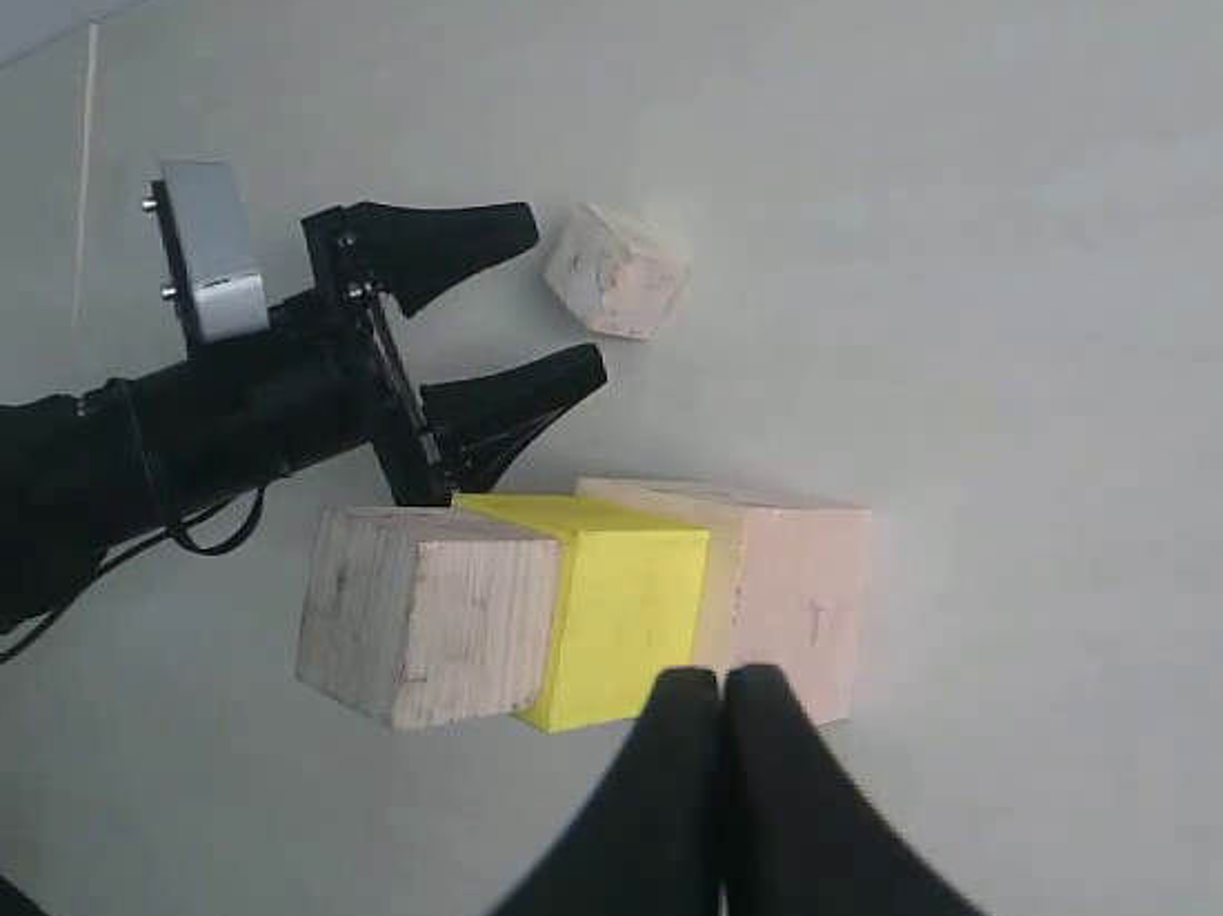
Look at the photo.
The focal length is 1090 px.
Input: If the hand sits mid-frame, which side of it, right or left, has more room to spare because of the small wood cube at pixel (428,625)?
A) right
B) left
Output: A
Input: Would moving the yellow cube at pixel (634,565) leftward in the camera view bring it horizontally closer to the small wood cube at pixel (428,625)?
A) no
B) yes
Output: B
